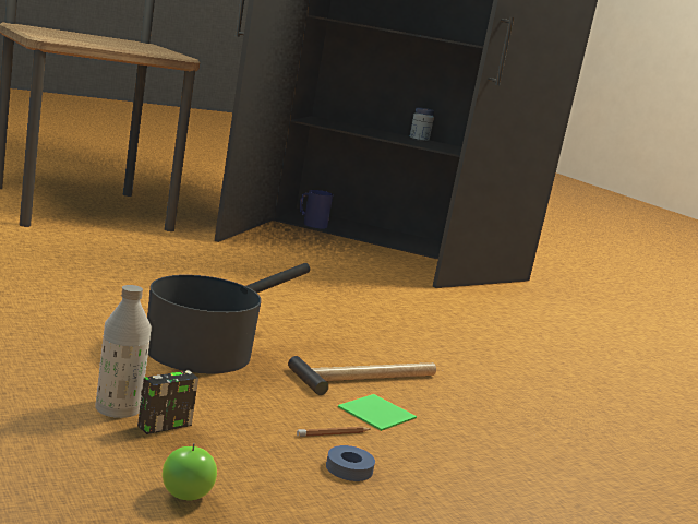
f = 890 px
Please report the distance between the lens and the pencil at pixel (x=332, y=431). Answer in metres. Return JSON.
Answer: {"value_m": 1.4}
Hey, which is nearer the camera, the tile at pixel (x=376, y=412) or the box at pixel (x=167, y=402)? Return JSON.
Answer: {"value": "box"}
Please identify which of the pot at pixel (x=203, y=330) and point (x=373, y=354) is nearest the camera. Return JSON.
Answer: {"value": "pot at pixel (x=203, y=330)"}
